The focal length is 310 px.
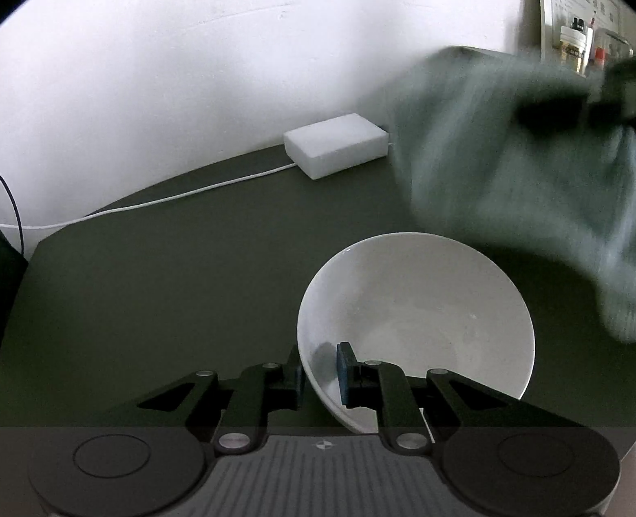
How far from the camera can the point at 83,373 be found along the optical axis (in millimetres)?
180

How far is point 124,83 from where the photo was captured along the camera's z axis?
10.06 inches

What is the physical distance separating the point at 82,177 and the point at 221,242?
0.26 metres

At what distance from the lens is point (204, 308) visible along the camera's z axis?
8.53 inches

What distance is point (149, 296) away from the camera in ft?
0.75

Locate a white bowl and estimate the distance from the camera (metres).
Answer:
(419, 319), 0.173 metres

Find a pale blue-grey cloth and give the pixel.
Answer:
(525, 189)

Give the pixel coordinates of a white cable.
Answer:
[158,201]

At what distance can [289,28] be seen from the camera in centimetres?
27.2

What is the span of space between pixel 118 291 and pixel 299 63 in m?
0.32

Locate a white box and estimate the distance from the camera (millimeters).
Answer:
[337,146], 305 millimeters

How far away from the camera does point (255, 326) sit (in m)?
0.20

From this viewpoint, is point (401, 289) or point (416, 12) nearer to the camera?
point (401, 289)

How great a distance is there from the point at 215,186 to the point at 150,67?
17.0 centimetres

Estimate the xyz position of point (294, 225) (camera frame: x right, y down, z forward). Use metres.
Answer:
(-0.021, -0.029, 0.269)

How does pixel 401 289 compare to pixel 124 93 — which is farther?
pixel 124 93

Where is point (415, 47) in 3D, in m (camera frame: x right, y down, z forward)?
(0.126, -0.279, 0.315)

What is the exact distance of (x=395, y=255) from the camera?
0.549ft

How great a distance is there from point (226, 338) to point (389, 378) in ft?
0.46

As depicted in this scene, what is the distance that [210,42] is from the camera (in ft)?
0.85
